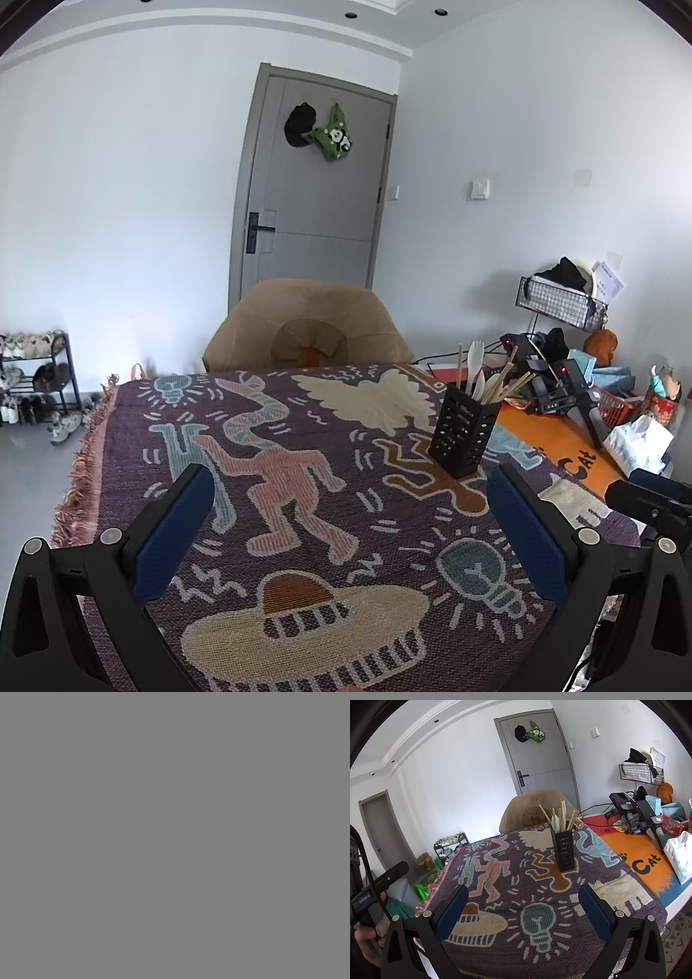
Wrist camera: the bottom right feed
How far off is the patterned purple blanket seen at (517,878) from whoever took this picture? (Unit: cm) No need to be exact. 39
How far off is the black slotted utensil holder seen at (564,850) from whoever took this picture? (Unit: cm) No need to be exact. 33
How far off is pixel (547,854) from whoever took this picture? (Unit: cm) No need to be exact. 45
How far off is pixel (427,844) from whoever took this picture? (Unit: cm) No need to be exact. 215
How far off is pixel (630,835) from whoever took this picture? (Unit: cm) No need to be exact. 40
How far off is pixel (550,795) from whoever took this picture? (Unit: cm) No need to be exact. 81
